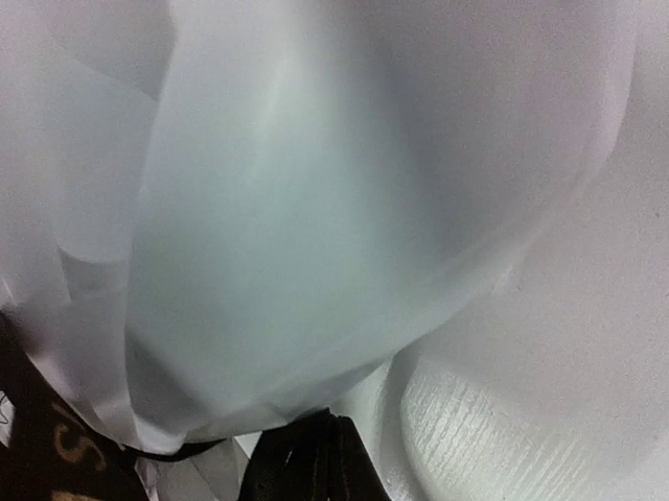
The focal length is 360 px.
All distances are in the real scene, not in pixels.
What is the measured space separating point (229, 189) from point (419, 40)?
72 mm

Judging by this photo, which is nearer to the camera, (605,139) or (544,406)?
(605,139)

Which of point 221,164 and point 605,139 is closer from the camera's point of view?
point 605,139

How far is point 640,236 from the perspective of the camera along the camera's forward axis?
74 mm

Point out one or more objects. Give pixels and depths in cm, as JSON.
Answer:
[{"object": "ribbon", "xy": [302, 464], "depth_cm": 6.9}]

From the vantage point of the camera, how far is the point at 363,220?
0.10 m

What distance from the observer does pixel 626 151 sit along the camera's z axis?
7.4cm

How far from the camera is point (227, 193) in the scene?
0.11 metres

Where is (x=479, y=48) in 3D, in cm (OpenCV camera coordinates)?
(4.1, -5.5, 8.1)

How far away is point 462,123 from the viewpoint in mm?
85

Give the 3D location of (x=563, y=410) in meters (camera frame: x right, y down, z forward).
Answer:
(0.075, 0.051, 0.089)

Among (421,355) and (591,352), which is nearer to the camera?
(591,352)

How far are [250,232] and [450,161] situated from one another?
0.06 meters

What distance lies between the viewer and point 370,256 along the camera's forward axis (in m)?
0.10

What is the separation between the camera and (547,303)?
92 mm

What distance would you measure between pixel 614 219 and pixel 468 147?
48 millimetres

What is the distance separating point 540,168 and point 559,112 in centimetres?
1.6

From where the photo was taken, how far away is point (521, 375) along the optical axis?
0.320 feet
